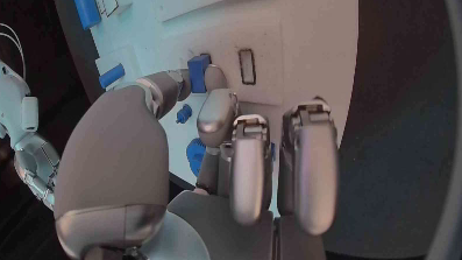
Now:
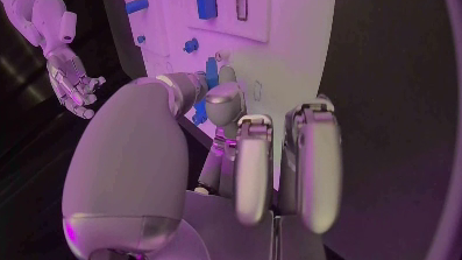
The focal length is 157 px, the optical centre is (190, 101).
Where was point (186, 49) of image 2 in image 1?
[180, 120]
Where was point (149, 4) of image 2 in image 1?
[125, 72]
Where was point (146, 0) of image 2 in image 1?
[121, 68]
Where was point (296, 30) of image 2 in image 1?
[314, 85]
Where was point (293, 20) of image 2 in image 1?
[311, 74]
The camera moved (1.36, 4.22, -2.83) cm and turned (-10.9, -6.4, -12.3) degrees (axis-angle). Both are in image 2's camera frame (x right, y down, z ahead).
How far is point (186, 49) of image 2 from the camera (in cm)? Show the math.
Same point in image 1: (180, 120)
Lens distortion: too large to triangulate
Estimated depth: about 22.0 cm
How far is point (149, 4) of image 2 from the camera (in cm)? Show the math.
Same point in image 1: (125, 72)
Lens distortion: too large to triangulate
Estimated depth: about 25.4 cm
